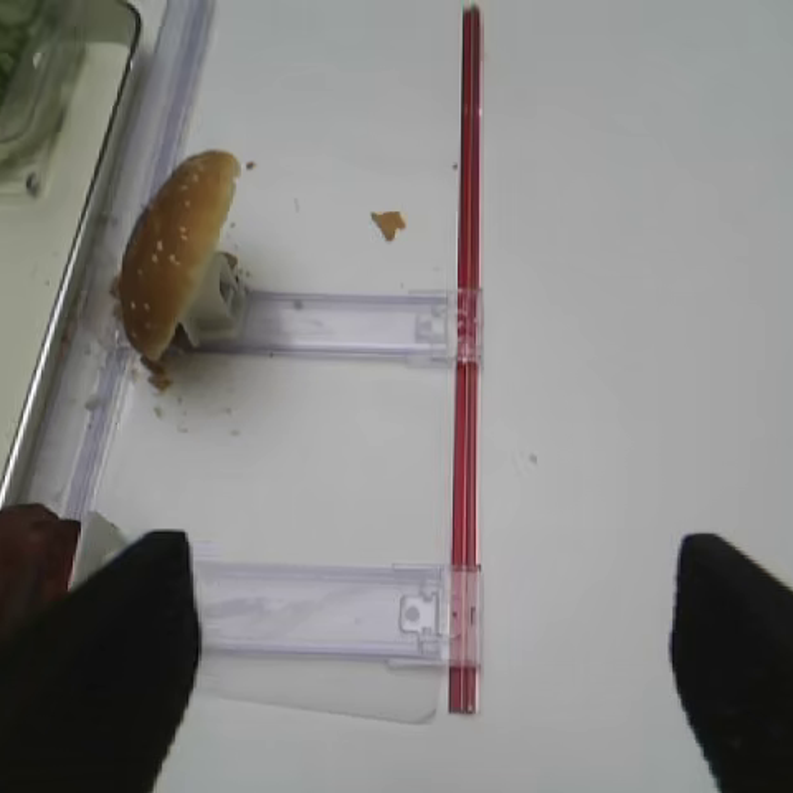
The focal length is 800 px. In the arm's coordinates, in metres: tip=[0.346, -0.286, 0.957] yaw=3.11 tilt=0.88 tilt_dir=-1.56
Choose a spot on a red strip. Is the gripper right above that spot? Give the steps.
Red strip: pixel (466, 430)
Going straight down, the gripper lands at: (457, 728)
Error right in the image ≈ 0.005 m
Error up in the image ≈ 0.122 m
Image right, in the arm's axes = (cos(yaw), sin(yaw)) = (cos(3.11), sin(3.11)) = (-1.000, 0.032)
Image up, in the arm's axes = (-sin(yaw), cos(yaw)) = (-0.032, -1.000)
Move = error right × image right + error up × image up = 0.005 × (-1.000, 0.032) + 0.122 × (-0.032, -1.000) = (-0.009, -0.122) m
New position = tip + move = (0.346, -0.286) + (-0.009, -0.122) = (0.337, -0.408) m
Length of the move = √((-0.009)² + (-0.122)²) = 0.122 m
Lined up (within 0.02 m)? 0.122 ≥ 0.02, so no
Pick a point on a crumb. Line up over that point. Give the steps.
Crumb: pixel (389, 222)
Going straight down, the gripper lands at: (457, 728)
Error right in the image ≈ -0.033 m
Error up in the image ≈ 0.241 m
Image right, in the arm's axes = (cos(yaw), sin(yaw)) = (cos(3.11), sin(3.11)) = (-1.000, 0.032)
Image up, in the arm's axes = (-sin(yaw), cos(yaw)) = (-0.032, -1.000)
Move = error right × image right + error up × image up = -0.033 × (-1.000, 0.032) + 0.241 × (-0.032, -1.000) = (0.025, -0.242) m
New position = tip + move = (0.346, -0.286) + (0.025, -0.242) = (0.371, -0.528) m
Length of the move = √(0.025² + (-0.242)²) = 0.243 m
Lined up before the move (within 0.02 m)? 0.243 ≥ 0.02, so no
